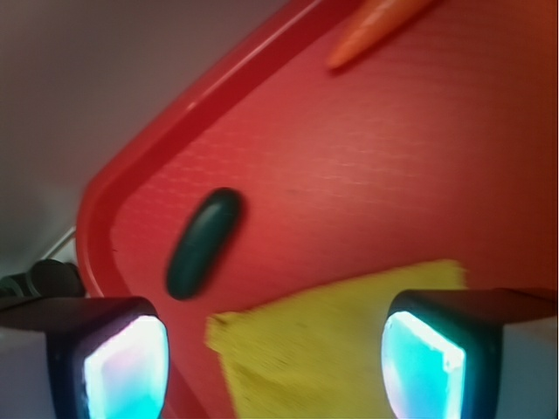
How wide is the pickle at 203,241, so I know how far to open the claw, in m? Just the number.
0.027

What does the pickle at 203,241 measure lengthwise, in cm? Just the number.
8.0

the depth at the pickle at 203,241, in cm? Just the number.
17.4

